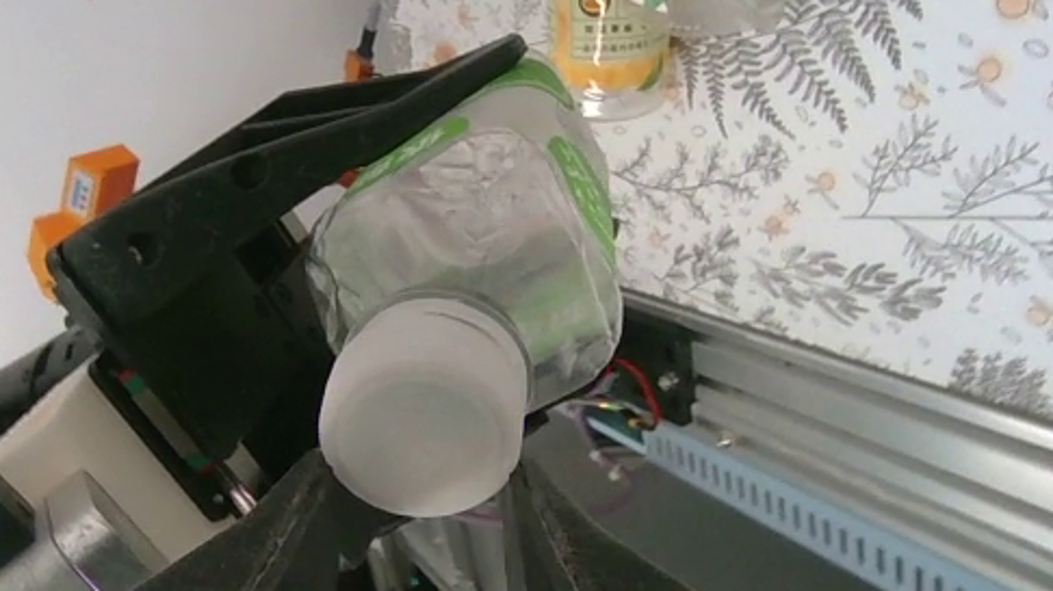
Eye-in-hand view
A vertical partition drawn in the image halfway between the yellow-orange juice bottle near x=609, y=44 and the small white round cap near x=421, y=423 splits the picture in two. Which part holds the yellow-orange juice bottle near x=609, y=44: right or left?
A) left B) right
Answer: B
Is a leftward move in the image the correct choice for getting from the small white round cap near x=421, y=423 to the yellow-orange juice bottle near x=609, y=44?
A) yes B) no
Answer: B
A time-of-flight sensor at the camera times light round trips. Which gives the longer round trip: the small white round cap near x=421, y=423 or the yellow-orange juice bottle near x=609, y=44?
A) the small white round cap B) the yellow-orange juice bottle
Answer: B
Would the small white round cap near x=421, y=423 lead if the yellow-orange juice bottle near x=609, y=44 and the small white round cap near x=421, y=423 got reeled in toward the camera together?
A) yes B) no
Answer: A
Scanning the photo from top to bottom, do you reach the yellow-orange juice bottle near x=609, y=44 after the small white round cap near x=421, y=423?
A) yes B) no
Answer: B
